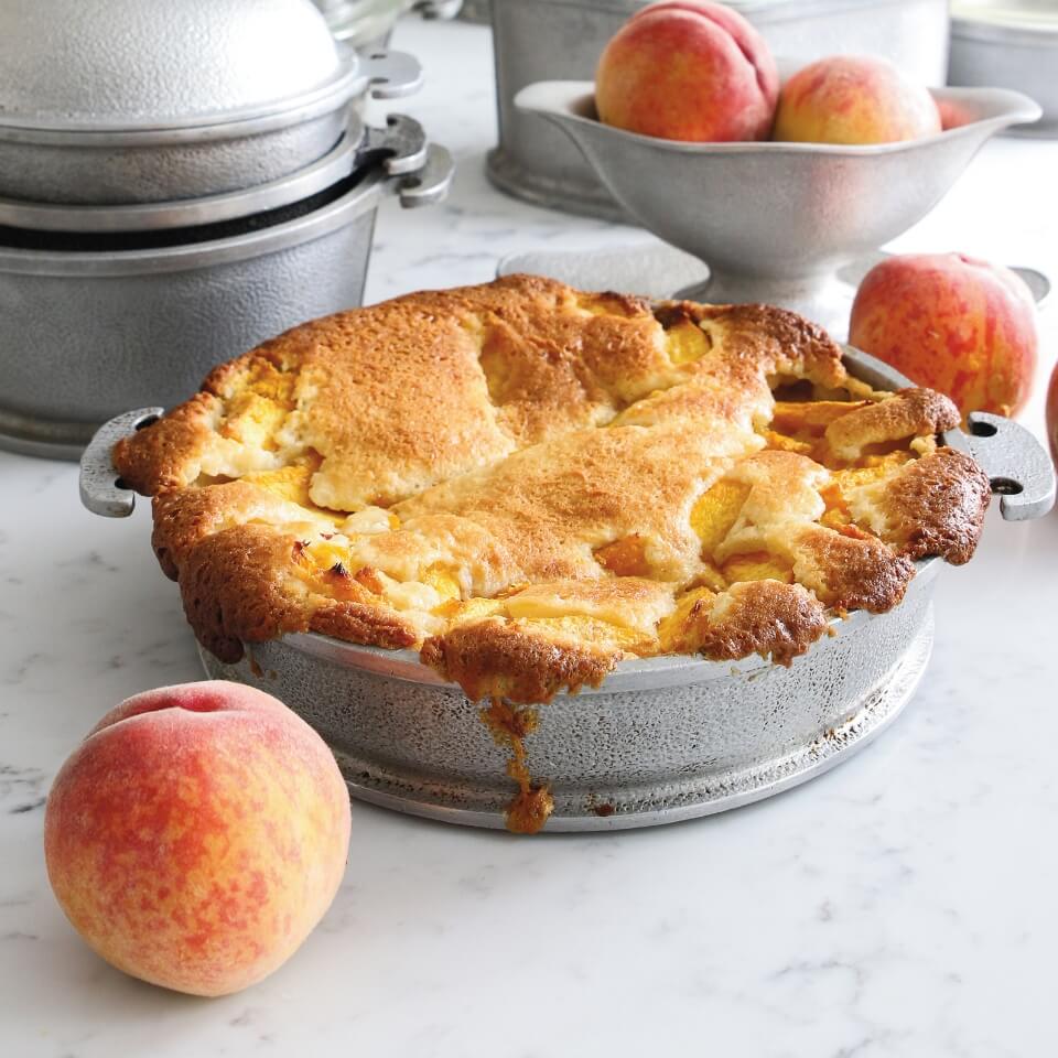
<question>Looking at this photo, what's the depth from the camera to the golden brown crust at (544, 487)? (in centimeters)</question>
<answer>The camera is 66.5 cm from the golden brown crust at (544, 487).</answer>
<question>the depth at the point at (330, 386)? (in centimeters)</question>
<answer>71.3 cm, roughly.</answer>
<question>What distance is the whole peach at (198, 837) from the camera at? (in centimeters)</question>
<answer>That's 54.0 cm.</answer>
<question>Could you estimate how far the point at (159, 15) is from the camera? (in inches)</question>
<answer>Roughly 29.1 in.</answer>
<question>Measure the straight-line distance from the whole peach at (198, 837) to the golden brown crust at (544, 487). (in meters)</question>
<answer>I'd say 0.172 m.</answer>
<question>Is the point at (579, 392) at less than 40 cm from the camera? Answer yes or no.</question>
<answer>No.</answer>
